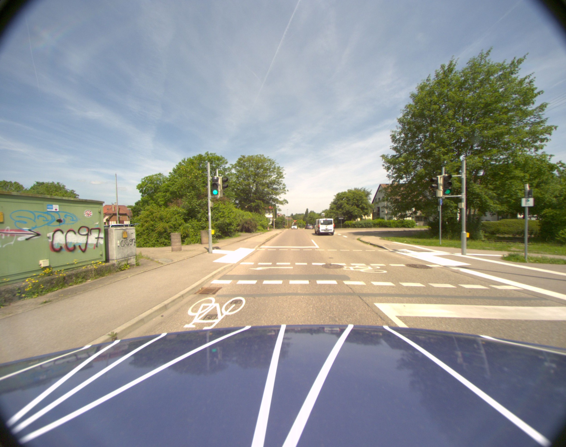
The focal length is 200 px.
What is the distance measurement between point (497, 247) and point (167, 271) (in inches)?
694

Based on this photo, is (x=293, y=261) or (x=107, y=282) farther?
(x=293, y=261)

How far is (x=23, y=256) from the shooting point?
13.5 ft

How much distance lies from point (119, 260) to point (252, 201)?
36.4 m

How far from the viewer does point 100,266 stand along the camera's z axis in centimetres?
569

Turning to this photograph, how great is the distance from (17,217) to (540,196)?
2566cm

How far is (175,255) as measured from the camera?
9779mm

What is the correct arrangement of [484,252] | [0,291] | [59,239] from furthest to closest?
[484,252]
[59,239]
[0,291]

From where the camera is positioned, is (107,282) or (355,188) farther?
(355,188)

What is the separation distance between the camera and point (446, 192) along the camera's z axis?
27.5ft

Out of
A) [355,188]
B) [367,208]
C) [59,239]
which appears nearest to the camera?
[59,239]

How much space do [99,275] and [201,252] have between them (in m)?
4.89

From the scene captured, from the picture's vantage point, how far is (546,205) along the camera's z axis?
561 inches

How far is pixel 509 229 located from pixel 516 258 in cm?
1715

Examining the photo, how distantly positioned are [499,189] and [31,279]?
2554cm

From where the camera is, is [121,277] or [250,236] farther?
[250,236]

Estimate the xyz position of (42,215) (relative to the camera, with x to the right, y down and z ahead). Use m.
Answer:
(-5.38, -0.23, 4.41)

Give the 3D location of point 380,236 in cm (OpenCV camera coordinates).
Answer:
(1004, 110, 2078)

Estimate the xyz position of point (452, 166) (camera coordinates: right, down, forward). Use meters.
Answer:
(12.79, -4.49, 15.06)

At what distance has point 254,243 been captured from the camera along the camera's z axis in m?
15.0

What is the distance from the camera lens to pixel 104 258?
608 centimetres

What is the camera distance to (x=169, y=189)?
45665 millimetres

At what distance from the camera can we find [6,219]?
12.8 ft
